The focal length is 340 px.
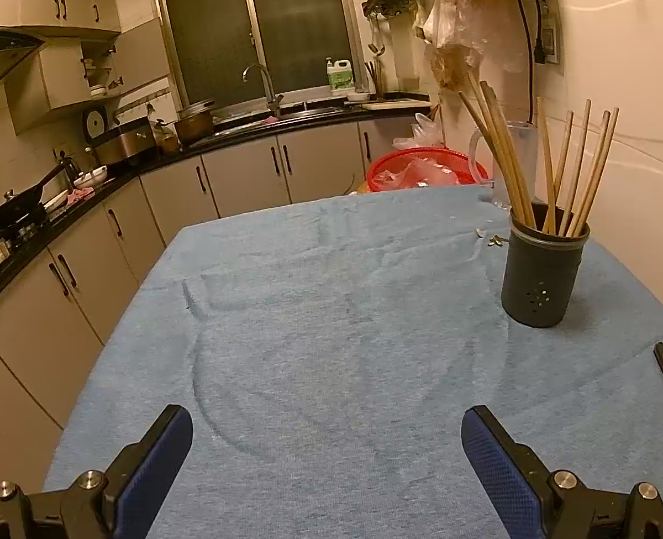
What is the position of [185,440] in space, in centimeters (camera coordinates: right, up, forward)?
(-4.9, -5.6, 9.6)

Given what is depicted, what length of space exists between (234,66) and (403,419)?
7.191ft

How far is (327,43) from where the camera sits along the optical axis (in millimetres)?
1772

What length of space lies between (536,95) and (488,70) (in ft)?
0.831

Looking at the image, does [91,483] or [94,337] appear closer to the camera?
[91,483]

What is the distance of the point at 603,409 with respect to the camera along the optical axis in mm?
192

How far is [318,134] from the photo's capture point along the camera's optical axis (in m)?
1.454

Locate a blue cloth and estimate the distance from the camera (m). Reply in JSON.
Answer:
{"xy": [325, 320], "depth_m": 0.339}

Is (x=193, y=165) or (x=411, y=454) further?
(x=193, y=165)

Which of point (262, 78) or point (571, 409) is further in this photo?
point (262, 78)

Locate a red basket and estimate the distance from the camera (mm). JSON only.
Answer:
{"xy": [425, 168], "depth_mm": 764}

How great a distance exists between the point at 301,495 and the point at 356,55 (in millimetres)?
2172

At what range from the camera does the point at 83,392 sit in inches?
11.16

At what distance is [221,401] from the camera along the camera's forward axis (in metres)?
0.264

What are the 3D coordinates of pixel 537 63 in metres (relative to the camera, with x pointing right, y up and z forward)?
(0.456, 0.480, 0.554)

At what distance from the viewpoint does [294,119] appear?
1500 mm

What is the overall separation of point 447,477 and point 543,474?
14.9 cm

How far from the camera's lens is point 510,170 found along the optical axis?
0.895 ft

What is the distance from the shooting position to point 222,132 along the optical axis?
176.3cm
